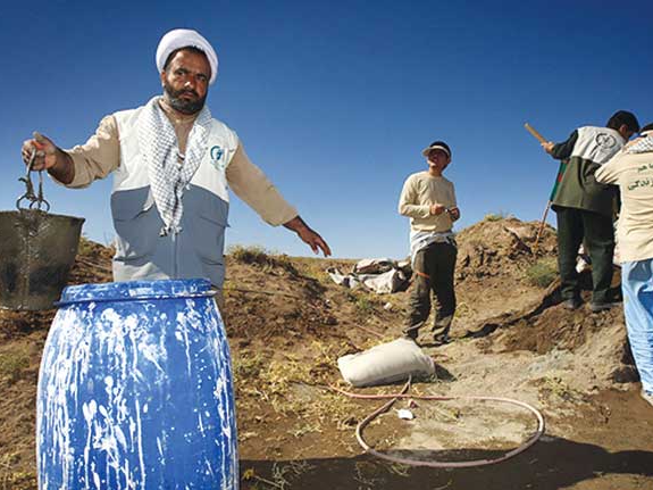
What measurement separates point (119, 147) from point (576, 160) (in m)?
4.67

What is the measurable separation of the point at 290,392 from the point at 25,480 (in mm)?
2079

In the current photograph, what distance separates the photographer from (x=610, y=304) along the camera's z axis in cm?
509

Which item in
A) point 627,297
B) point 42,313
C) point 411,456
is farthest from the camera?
point 42,313

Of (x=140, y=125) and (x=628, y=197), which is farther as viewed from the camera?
(x=628, y=197)

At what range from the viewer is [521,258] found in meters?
11.2

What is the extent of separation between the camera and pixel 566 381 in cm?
431

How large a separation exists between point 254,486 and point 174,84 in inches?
85.7

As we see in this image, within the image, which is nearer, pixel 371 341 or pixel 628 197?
pixel 628 197

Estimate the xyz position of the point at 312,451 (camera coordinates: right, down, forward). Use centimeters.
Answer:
(-9, 140, 335)

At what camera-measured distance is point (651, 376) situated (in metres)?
3.88

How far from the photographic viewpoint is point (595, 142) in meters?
5.12

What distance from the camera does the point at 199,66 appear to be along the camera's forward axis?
2497 millimetres

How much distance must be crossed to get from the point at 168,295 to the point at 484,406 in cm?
331

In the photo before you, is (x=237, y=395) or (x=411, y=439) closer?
(x=411, y=439)

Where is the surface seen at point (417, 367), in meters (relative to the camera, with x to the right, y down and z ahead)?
(0.87, 1.17, 4.67)

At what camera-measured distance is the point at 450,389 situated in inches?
179

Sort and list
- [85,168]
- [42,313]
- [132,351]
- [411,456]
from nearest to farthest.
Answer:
[132,351], [85,168], [411,456], [42,313]

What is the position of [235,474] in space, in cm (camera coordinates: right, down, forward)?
(-29, 74, 160)

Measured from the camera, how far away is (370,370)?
4.56 meters

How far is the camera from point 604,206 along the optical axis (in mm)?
4975

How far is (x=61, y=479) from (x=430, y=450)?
8.06ft

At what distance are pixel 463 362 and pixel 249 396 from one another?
242 centimetres
